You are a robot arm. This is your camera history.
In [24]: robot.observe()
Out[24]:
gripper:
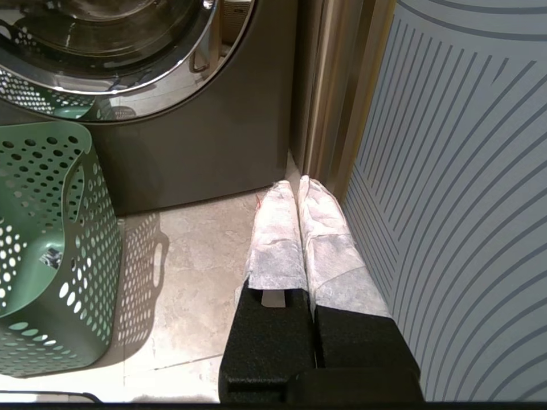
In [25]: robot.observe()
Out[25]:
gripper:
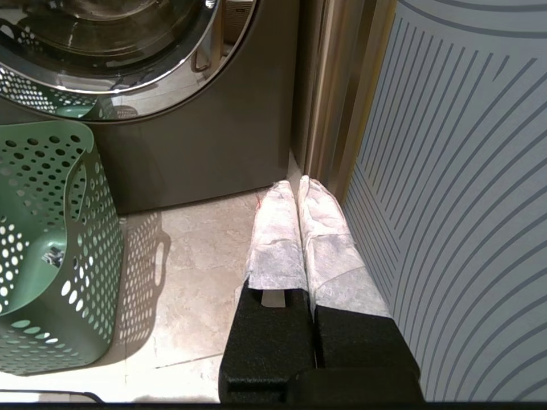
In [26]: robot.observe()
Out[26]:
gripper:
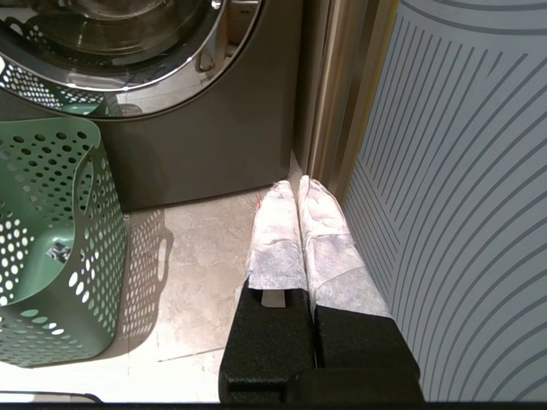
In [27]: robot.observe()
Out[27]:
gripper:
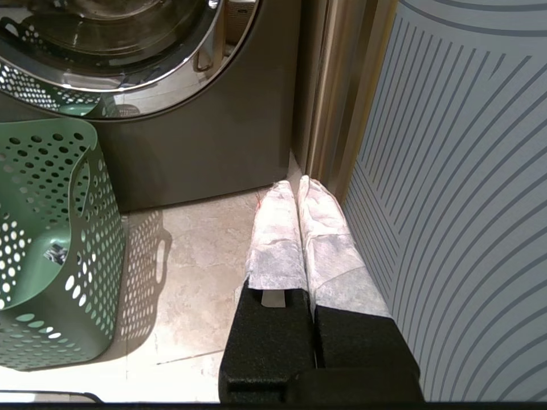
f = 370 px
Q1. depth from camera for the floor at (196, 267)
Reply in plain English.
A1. It's roughly 32.0 in from the lens.

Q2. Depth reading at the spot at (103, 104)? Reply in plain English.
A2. That's 25.4 in.

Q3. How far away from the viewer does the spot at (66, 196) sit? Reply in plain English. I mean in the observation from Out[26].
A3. The camera is 31.1 in from the spot at (66, 196).

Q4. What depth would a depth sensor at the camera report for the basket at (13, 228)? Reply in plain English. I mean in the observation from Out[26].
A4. I'd estimate 29.7 in.

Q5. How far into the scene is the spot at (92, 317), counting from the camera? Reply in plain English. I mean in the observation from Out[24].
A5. Looks like 23.6 in.

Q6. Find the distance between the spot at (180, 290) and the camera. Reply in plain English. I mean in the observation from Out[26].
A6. The camera is 30.7 in from the spot at (180, 290).

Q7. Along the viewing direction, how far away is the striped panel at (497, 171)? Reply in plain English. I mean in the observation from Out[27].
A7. Somewhere near 8.9 in.

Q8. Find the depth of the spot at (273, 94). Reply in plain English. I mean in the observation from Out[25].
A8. 28.9 in or so.

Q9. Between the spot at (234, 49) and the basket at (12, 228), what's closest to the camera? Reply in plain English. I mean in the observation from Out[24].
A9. That's the spot at (234, 49).

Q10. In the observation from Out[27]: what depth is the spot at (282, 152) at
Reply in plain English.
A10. Somewhere near 34.6 in.

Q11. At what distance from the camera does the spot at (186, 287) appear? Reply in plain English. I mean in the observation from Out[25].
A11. The spot at (186, 287) sits about 30.7 in away.

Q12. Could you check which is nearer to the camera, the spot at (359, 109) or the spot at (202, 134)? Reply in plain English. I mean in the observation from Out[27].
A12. Should be the spot at (359, 109).

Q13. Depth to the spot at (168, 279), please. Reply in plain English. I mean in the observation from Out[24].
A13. Its depth is about 31.2 in.

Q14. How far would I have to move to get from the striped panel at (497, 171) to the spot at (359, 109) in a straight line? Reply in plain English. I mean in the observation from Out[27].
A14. approx 7.1 in

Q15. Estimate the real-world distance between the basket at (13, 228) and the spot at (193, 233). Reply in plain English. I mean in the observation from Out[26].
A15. That's roughly 14.9 in.

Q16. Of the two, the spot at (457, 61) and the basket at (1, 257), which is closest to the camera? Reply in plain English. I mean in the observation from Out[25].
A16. The spot at (457, 61) is nearer the lens.

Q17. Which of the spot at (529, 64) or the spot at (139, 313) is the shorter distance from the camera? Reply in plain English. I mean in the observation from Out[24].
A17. I'd say the spot at (529, 64).

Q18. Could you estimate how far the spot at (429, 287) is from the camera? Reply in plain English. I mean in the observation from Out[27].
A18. The depth is 12.5 in.

